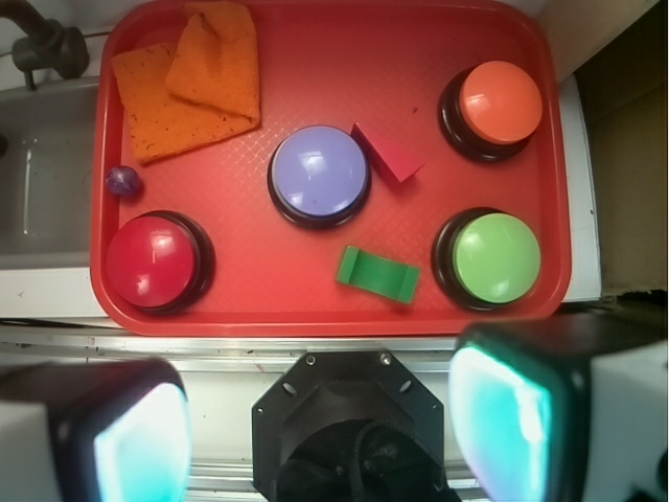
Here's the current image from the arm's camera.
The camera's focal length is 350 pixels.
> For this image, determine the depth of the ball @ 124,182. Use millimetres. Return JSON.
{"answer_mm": 275}
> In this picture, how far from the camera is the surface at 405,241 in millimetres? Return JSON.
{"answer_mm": 292}
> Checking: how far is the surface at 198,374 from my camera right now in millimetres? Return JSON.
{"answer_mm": 283}
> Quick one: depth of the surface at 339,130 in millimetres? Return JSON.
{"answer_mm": 269}
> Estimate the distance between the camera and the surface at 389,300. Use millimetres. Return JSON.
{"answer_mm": 288}
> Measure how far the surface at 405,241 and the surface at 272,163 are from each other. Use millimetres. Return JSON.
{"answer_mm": 127}
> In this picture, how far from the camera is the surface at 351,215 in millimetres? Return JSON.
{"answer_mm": 286}
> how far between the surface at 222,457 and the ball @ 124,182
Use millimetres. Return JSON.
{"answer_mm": 241}
